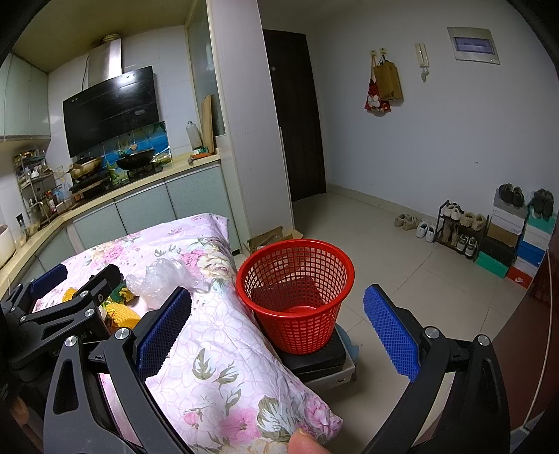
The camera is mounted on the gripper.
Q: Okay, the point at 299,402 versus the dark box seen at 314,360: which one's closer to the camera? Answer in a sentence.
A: The point at 299,402 and the dark box seen at 314,360 differ in depth, and the closer of them is the point at 299,402.
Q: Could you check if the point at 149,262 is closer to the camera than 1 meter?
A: Yes
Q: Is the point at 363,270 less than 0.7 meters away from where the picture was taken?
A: No
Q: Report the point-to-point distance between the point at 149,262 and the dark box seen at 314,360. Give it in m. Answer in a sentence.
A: The real-world distance between the point at 149,262 and the dark box seen at 314,360 is approximately 0.429 meters.
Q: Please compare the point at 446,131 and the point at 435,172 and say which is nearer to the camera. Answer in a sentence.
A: Comparing the point at 446,131 and the point at 435,172, the smaller distance from the camera belongs to the point at 446,131.
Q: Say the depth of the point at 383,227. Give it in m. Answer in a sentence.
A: The range from the camera to the point at 383,227 is 1.689 meters.
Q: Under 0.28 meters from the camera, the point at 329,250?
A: No
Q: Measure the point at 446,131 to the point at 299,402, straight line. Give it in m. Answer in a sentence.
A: From the point at 446,131 to the point at 299,402 it is 1.836 meters.
